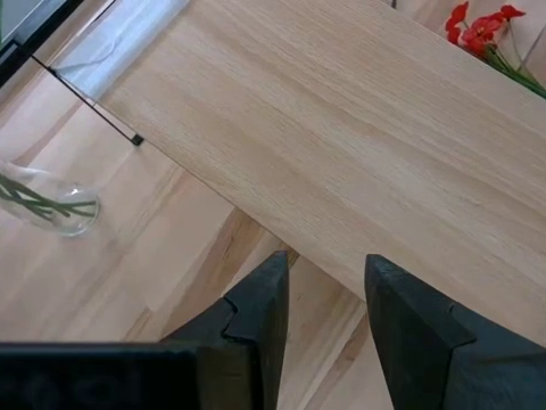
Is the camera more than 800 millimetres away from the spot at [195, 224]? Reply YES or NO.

NO.

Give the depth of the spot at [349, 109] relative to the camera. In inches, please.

Roughly 10.5 inches.

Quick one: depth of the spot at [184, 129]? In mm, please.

Roughly 272 millimetres.

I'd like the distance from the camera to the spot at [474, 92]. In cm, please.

Roughly 26.1 centimetres.

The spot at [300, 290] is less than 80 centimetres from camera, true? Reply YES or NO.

YES.

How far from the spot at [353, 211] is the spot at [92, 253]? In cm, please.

Roughly 29.7 centimetres.

